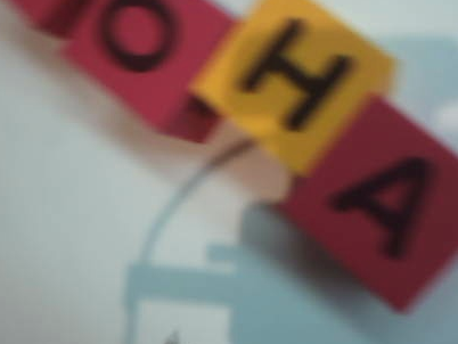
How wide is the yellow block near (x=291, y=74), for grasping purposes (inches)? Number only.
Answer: 2.0
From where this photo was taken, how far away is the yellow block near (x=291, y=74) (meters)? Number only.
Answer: 0.171
